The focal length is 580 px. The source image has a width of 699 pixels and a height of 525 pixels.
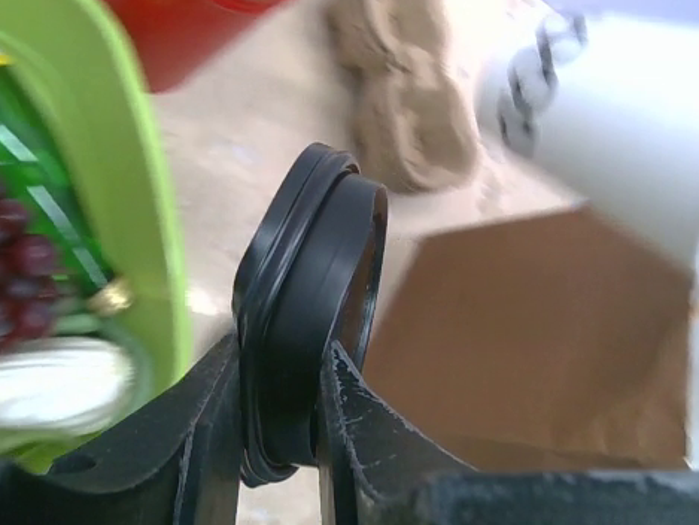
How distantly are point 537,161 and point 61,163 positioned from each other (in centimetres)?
24.9

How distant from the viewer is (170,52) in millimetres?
351

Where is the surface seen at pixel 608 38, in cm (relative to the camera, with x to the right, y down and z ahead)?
(9.6, -8.3, 21.8)

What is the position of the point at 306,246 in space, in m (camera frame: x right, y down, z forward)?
(-0.010, -0.004, 0.132)

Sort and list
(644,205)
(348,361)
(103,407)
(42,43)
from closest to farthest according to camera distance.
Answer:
(348,361), (644,205), (103,407), (42,43)

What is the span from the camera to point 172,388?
0.10 meters

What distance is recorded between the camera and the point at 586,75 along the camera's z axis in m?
0.21

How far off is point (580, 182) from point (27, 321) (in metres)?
0.24

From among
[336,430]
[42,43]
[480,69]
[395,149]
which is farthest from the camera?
[480,69]

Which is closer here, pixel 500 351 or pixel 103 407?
pixel 103 407

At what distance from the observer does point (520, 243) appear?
0.48m

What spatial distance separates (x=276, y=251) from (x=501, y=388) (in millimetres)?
300

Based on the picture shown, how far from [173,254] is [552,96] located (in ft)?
0.69

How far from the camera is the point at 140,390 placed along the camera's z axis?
0.30 metres

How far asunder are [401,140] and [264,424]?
367 mm

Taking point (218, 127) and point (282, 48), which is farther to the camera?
point (282, 48)

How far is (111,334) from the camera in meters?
0.33

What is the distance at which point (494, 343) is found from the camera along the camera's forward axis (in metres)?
0.42

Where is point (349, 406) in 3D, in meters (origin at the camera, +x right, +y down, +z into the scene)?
(0.000, 0.024, 0.096)

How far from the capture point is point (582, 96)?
0.21m

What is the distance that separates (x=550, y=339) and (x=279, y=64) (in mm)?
308

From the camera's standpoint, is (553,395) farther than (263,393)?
Yes

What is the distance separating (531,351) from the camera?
39.6cm
